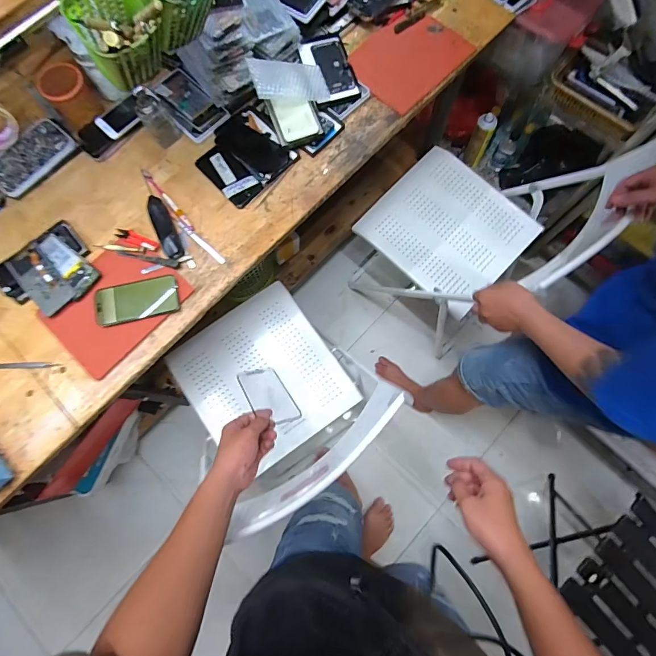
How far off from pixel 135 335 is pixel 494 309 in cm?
65.3

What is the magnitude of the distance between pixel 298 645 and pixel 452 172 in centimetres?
112.1

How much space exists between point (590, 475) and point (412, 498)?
1.865ft

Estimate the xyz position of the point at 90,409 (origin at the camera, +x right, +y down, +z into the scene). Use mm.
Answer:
(-434, 148, 704)

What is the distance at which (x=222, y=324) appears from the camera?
1.033 meters

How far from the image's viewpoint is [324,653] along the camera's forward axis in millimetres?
323

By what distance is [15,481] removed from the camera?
682 mm

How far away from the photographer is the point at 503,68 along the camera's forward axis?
0.998 meters

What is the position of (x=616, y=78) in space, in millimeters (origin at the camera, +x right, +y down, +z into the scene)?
(688, -594, 917)

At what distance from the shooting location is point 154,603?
1.298 feet

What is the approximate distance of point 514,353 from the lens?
674 mm

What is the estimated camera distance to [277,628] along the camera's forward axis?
1.129 ft

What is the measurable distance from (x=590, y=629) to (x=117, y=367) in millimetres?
1126

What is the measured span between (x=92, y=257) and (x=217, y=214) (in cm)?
26.2

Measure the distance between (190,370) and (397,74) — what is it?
2.780 feet

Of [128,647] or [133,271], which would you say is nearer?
[128,647]

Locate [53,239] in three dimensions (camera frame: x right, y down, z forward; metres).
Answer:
(-0.551, -0.177, 0.771)

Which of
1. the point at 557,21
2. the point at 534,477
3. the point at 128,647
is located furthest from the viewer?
the point at 534,477

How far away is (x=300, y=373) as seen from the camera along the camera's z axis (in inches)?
39.93

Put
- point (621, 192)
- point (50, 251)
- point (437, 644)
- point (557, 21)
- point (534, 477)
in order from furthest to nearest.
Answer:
point (534, 477) → point (557, 21) → point (50, 251) → point (621, 192) → point (437, 644)

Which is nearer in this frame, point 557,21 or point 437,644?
point 437,644

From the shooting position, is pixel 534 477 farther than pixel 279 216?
Yes

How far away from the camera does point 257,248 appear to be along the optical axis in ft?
2.548
